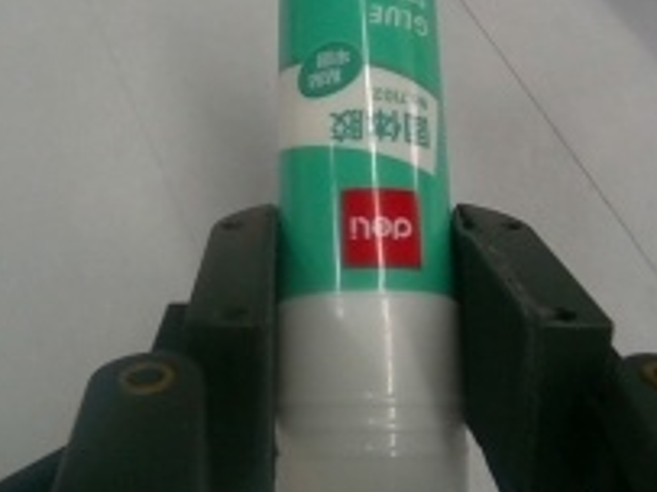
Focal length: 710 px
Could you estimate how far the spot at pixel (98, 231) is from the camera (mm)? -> 164 mm
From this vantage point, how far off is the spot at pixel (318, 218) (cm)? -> 8.7 cm
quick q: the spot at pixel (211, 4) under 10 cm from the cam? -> no
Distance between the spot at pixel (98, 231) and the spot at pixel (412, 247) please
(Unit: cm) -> 10.1 cm
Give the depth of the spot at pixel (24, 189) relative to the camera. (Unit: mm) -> 168 mm
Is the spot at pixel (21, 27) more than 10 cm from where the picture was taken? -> yes
